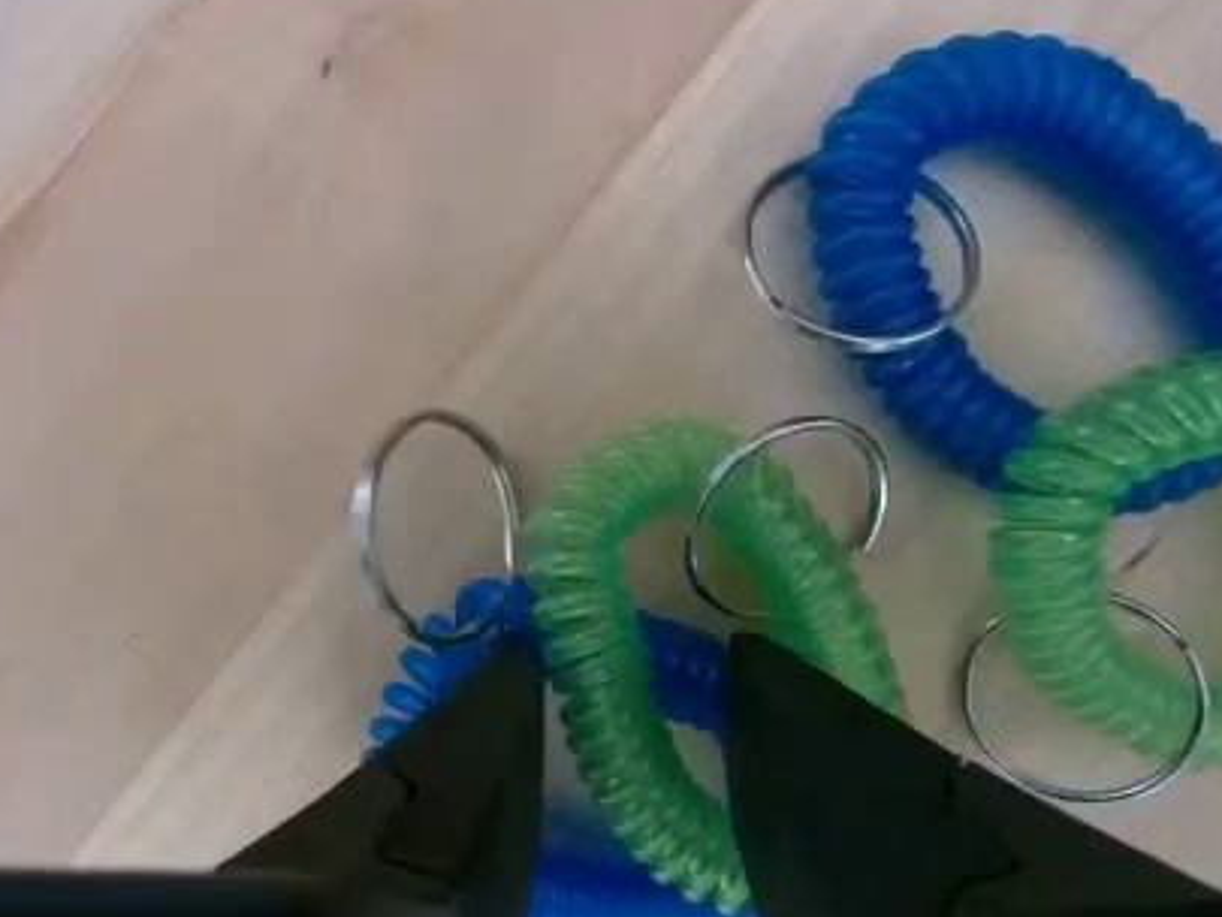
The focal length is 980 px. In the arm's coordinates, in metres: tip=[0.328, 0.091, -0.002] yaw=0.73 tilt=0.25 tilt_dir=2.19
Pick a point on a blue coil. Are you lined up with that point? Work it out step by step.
Blue coil: pixel (1003, 92)
Going straight down, the gripper lands at: (602, 681)
Error right in the picture ≈ 0.040 m
Error up in the picture ≈ 0.062 m
Picture right, in the arm's axes = (cos(yaw), sin(yaw)) = (cos(0.73), sin(0.73)) = (0.745, 0.667)
Picture up, in the arm's axes = (-sin(yaw), cos(yaw)) = (-0.667, 0.745)
Move = error right · picture right + error up · picture up = 0.040 · (0.745, 0.667) + 0.062 · (-0.667, 0.745) = (-0.012, 0.073) m
New position = tip + move = (0.328, 0.091) + (-0.012, 0.073) = (0.316, 0.164) m
Length of the move = √((-0.012)² + 0.073²) = 0.074 m
Lined up (within 0.02 m)? 0.074 ≥ 0.02, so no
